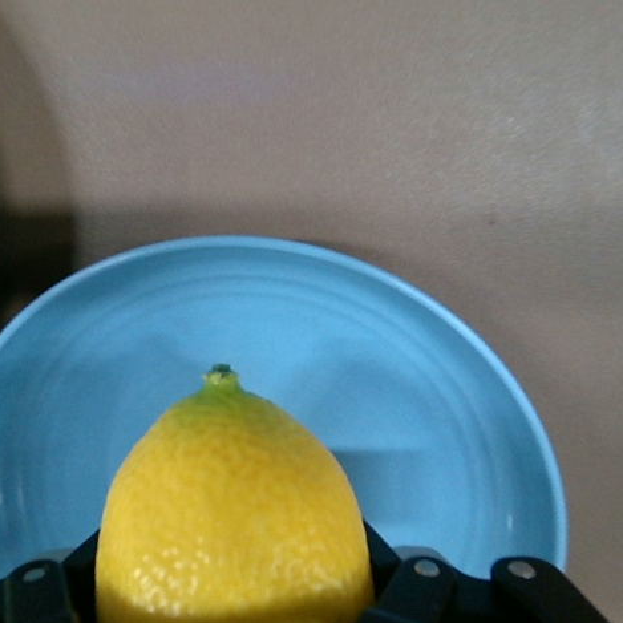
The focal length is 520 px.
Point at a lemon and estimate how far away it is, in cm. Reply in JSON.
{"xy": [233, 537], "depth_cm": 9.0}
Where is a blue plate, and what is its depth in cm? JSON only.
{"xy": [429, 425], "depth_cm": 15.7}
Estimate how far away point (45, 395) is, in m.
0.160
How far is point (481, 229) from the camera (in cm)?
15.5
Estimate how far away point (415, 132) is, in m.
0.150
